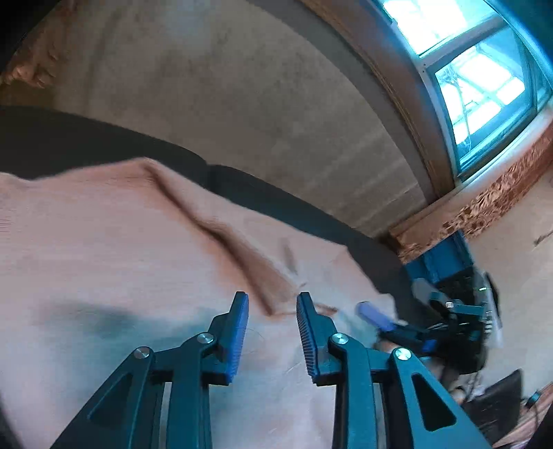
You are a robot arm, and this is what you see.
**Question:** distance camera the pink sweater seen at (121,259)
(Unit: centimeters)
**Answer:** 13 cm.

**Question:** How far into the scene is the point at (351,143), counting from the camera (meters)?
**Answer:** 0.44 m.

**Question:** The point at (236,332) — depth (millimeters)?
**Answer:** 83 mm.

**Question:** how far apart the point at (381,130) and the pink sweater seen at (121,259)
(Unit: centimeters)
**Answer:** 55 cm.

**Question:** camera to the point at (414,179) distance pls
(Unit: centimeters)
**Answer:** 57 cm.

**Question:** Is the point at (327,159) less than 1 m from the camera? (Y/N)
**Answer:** Y.

